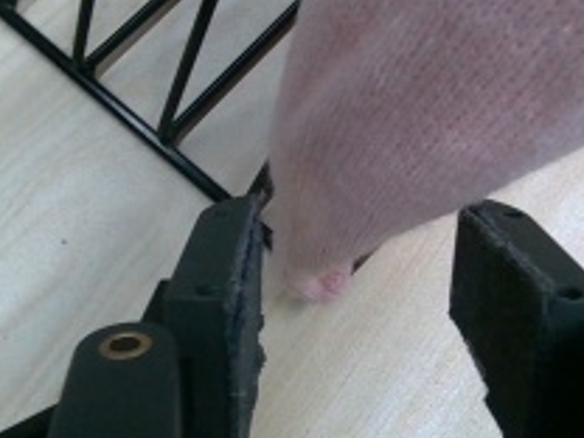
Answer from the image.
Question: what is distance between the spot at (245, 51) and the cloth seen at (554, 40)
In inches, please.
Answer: I'd say 5.2 in.

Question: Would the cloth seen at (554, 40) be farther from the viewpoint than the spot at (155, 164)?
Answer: nope

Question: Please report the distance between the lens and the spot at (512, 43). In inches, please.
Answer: Roughly 2.6 in from the viewpoint.

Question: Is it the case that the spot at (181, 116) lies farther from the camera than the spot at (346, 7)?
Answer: yep

